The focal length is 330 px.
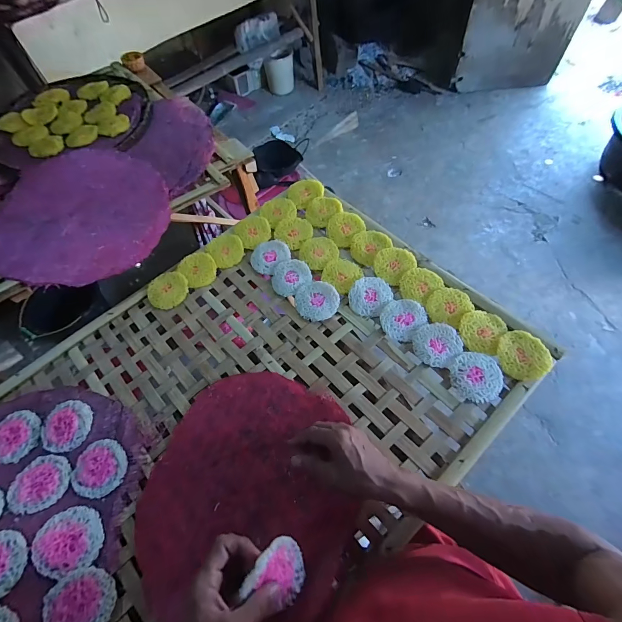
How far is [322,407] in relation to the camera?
52.0 centimetres

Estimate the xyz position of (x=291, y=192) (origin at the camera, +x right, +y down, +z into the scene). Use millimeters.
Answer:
(-43, -263, 736)

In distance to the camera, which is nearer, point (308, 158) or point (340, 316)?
point (340, 316)

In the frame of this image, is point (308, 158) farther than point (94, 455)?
Yes

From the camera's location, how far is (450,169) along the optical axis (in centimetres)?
198.5

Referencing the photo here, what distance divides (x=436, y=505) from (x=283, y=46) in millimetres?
2699

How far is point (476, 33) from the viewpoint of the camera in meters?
1.963

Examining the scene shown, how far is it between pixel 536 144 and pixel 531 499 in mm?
1918

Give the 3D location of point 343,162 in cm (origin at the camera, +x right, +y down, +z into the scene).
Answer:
(20.3, -91.8, 205.5)

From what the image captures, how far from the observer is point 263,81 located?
2335 millimetres

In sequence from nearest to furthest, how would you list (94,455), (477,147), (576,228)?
(94,455) < (576,228) < (477,147)

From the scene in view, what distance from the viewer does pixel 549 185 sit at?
71.64 inches

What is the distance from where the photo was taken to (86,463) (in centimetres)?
49.7

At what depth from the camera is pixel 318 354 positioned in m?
0.566

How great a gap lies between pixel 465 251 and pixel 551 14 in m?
1.533

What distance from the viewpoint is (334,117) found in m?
2.275

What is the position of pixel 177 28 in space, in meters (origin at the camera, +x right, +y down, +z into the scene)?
(-0.653, -1.381, 1.628)

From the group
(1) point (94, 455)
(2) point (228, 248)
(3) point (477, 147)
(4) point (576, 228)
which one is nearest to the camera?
(1) point (94, 455)

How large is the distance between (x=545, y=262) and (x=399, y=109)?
137.9 cm

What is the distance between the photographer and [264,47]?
7.145 feet

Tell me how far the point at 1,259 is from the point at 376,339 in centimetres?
69.4

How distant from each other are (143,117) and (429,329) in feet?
2.661

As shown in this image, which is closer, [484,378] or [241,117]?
[484,378]
